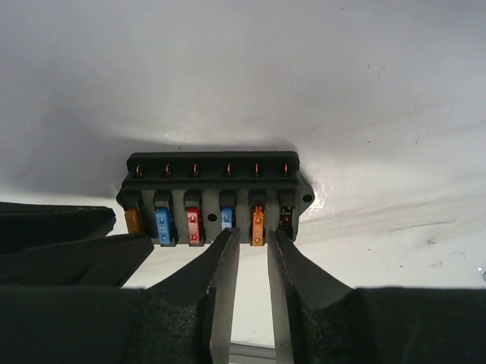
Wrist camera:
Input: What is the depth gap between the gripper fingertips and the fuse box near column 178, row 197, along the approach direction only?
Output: around 2.2 centimetres
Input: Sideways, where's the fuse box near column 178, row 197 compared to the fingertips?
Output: left by 3.5 centimetres
